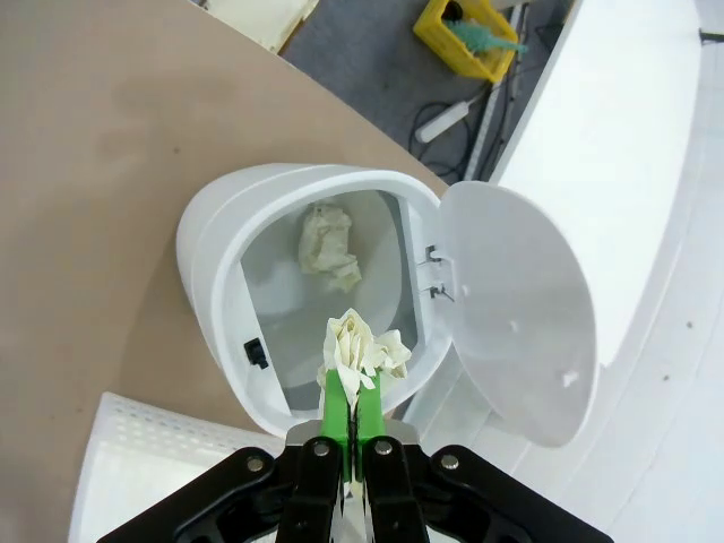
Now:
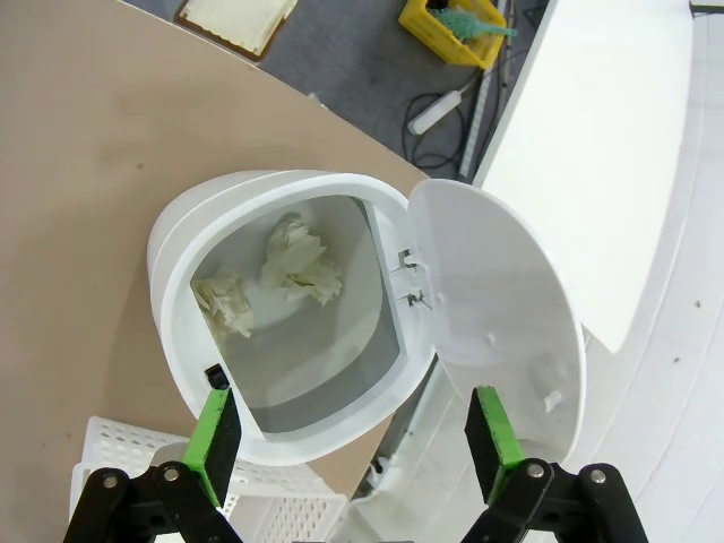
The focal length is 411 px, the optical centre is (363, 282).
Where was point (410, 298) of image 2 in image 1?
[432, 290]
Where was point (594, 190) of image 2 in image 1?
[596, 207]
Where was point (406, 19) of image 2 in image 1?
[421, 29]
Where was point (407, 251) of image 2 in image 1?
[433, 247]
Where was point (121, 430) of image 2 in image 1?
[135, 407]
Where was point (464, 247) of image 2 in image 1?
[493, 242]
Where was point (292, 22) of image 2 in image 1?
[310, 23]
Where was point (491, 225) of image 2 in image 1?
[522, 223]
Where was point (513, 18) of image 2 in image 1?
[524, 34]
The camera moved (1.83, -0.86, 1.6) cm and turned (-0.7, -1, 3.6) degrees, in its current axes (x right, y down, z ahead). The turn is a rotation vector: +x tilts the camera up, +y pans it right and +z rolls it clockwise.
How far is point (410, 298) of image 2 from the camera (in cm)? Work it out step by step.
Same point in image 1: (432, 290)
Lens distortion: small
Corrected for the turn = (432, 290) rotated by (0.7, 1, -3.6) degrees = (440, 280)
Parallax in x = 440 - 410 = 30 px
Pixels from centre = 440 - 363 = 77 px
Depth = (focal length · move right - pixels from centre · move ahead) / parallax = (411 · 1.83 - 77 · 1.6) / 30 = (752.13 - 123.2) / 30 = 628.93 / 30 = 21.0 cm
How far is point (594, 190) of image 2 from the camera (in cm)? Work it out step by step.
Same point in image 1: (596, 207)
Lens distortion: too large to triangulate
Depth by eye ≈ 53.1 cm
